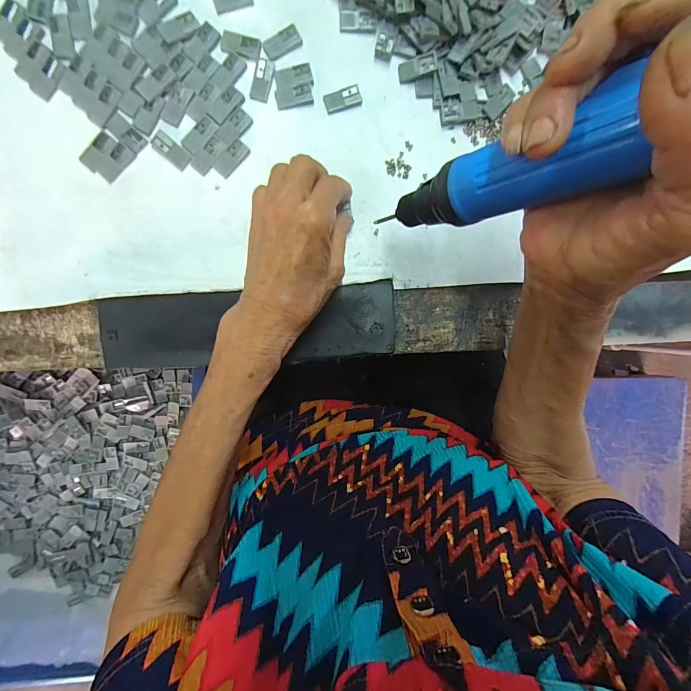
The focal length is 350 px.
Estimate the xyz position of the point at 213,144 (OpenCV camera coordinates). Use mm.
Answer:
(-97, -147, 257)

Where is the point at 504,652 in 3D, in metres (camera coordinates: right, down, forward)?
(0.073, 0.141, 0.161)

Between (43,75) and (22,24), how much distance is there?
0.035 meters

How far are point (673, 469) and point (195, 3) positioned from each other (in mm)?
1338

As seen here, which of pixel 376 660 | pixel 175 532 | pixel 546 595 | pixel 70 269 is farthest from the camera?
pixel 70 269

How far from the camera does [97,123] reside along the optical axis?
0.250m

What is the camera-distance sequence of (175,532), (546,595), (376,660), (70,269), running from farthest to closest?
(70,269)
(175,532)
(546,595)
(376,660)

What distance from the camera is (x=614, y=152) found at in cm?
11.9

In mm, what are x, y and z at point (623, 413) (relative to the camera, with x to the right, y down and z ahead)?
(727, 177, 916)

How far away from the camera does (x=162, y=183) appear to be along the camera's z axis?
0.842 ft

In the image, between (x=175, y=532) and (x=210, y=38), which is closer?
(x=175, y=532)

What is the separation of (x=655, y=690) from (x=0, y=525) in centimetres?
61.0

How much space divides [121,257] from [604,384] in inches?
41.89

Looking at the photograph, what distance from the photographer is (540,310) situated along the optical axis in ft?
0.605

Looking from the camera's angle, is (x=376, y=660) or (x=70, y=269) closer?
(x=376, y=660)

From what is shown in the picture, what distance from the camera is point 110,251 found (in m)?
0.255

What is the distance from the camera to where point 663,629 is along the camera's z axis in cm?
16.1

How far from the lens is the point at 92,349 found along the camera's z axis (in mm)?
258

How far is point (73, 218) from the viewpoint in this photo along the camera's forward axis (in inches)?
9.88

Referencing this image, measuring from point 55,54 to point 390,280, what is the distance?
0.928 feet

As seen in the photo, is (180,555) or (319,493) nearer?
(180,555)

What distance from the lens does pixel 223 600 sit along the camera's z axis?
191 mm

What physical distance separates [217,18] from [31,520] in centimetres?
55.4
